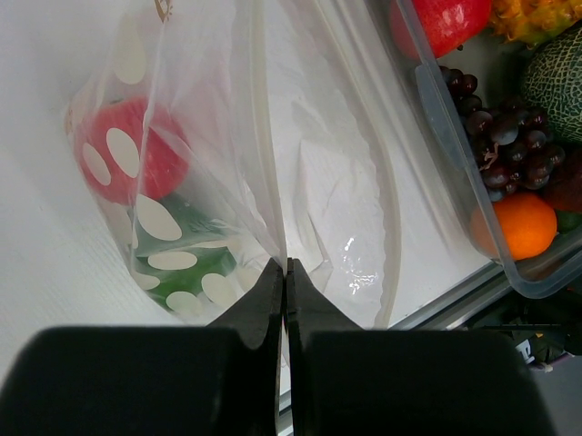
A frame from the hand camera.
(1) From where the camera sits, does pixel (5, 317) lie nearer than pixel (542, 345)? Return a boolean.
Solution: True
(2) Using depth, how far is pixel (542, 345) from pixel (5, 317), in inches? Leave out the unit.
Solution: 24.3
(3) Tell me the distance from the viewpoint to pixel (363, 271). [inches] Leave out the unit.
Solution: 15.5
(4) What's the 3D distance pixel (108, 233) to pixel (266, 274), in inches? Leave out the unit.
Solution: 9.9
(5) How far back from the lens is pixel (266, 274), in inches? Leave out the unit.
Solution: 4.8
